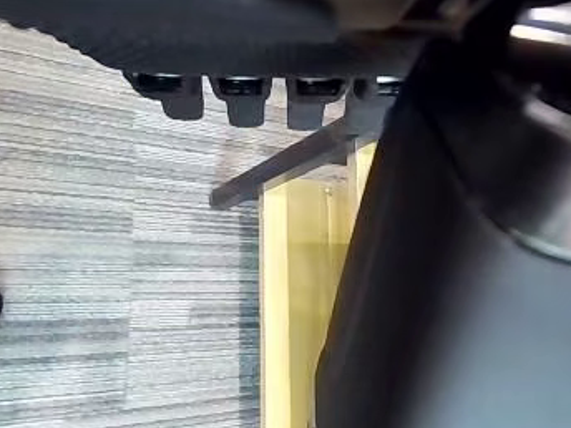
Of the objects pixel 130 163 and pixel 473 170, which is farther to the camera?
pixel 130 163

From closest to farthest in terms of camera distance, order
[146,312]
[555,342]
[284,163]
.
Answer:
[555,342] < [284,163] < [146,312]

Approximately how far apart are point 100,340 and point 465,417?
22.62 inches

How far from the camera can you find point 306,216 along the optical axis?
0.564 meters

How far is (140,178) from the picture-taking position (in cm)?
59.7

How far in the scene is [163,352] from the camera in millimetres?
590

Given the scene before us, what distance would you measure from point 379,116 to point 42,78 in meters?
0.564

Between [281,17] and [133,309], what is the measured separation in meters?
0.572

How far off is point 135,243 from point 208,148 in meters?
0.153

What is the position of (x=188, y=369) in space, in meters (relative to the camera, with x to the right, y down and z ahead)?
(-0.116, 0.184, 0.601)

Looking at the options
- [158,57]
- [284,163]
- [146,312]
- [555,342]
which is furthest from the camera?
[146,312]

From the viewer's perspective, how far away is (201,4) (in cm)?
4.7

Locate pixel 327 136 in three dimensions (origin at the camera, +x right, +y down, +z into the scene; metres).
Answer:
(0.035, -0.065, 0.408)

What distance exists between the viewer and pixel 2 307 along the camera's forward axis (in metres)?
0.518

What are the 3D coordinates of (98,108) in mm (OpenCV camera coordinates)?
(-224, -126, 582)

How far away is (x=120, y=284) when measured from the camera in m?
0.574

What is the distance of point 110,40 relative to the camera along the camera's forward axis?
60 millimetres

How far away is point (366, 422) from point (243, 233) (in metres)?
0.607

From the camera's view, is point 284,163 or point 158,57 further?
point 284,163

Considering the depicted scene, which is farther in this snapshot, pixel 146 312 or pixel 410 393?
pixel 146 312

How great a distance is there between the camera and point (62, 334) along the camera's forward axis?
542 mm

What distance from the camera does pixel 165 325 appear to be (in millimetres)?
594

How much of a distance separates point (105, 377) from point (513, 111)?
23.32 inches
